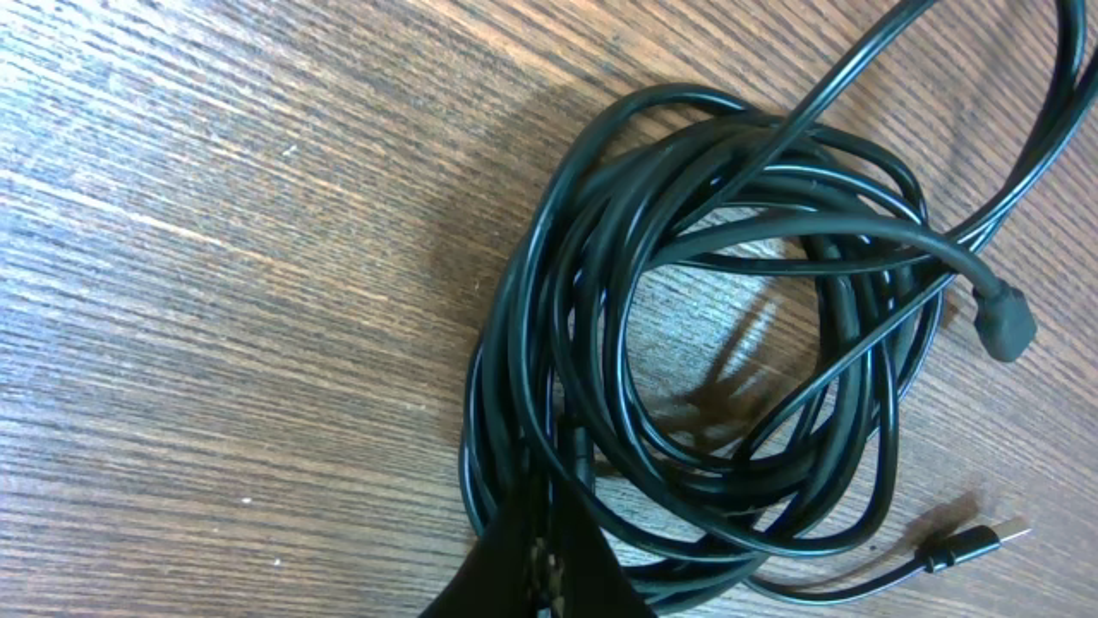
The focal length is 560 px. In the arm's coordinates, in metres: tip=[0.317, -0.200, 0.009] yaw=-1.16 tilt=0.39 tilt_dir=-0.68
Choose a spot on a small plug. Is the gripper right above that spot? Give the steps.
Small plug: at (1004, 318)
Spot straight below the gripper: (508, 445)
Gap right in the image ≈ 0.110 m
Gap up in the image ≈ 0.024 m
Image right, in the arm's axes = (cos(yaw), sin(yaw)) = (cos(-1.16), sin(-1.16)) = (0.399, -0.917)
Image up, in the arm's axes = (-sin(yaw), cos(yaw)) = (0.917, 0.399)
Move = gap right × image right + gap up × image up = 0.110 × (0.399, -0.917) + 0.024 × (0.917, 0.399) = (0.066, -0.091) m
Goal = tip + move = (0.317, -0.200) + (0.066, -0.091) = (0.383, -0.291) m
Length of the move = √(0.066² + (-0.091)²) = 0.112 m
Lined up (within 0.02 m)? 0.112 ≥ 0.02, so no
